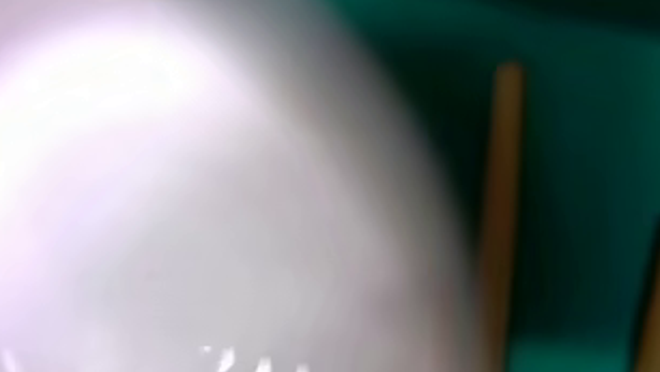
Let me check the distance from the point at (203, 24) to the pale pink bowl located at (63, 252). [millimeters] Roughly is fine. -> 47 millimeters
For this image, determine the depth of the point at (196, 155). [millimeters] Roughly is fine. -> 120 millimeters
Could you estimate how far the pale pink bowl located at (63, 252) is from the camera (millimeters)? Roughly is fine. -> 129 millimeters
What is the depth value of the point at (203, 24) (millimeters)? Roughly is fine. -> 119 millimeters
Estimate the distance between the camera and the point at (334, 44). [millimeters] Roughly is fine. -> 118 millimeters
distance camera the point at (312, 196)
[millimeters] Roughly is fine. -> 117 millimeters
